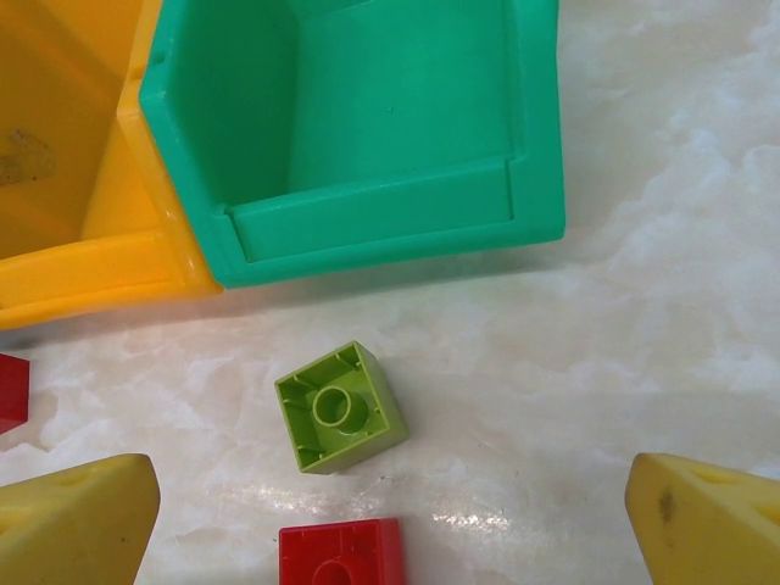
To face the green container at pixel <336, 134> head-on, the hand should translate 0.025 m to the left and 0.044 m up.
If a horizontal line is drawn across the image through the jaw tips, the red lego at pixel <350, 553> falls below it.
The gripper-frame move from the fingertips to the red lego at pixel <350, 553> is 0.012 m to the left, 0.053 m down and 0.022 m forward.
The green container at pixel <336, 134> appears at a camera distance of 0.222 m.
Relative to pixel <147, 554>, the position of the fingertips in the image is higher.
